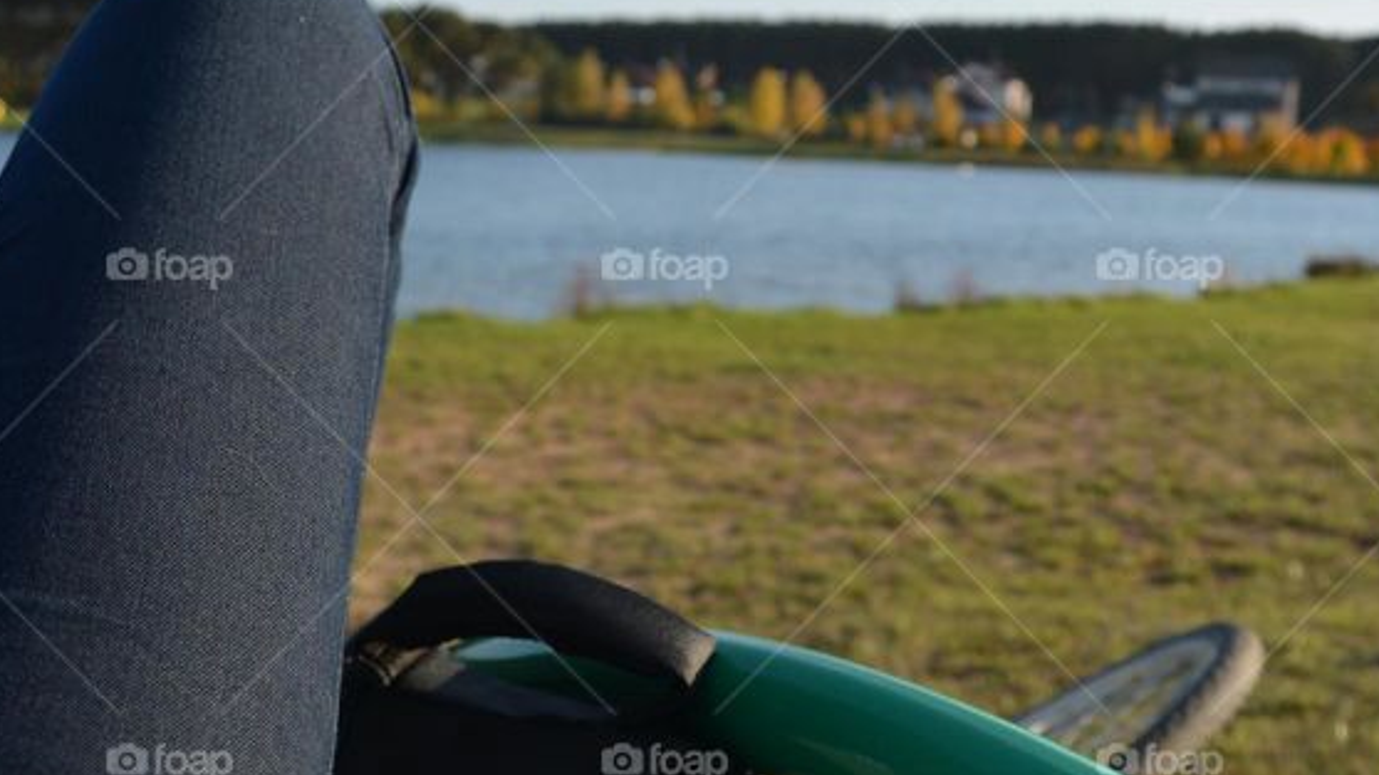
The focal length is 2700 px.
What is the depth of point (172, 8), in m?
1.270
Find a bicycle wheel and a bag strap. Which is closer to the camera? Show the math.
Bicycle wheel: at (1125, 734), depth ~ 194.2 cm
Bag strap: at (543, 617), depth ~ 115.5 cm
Depths: 115.5 < 194.2
Answer: bag strap
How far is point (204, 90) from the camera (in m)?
1.238
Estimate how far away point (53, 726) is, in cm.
102.3
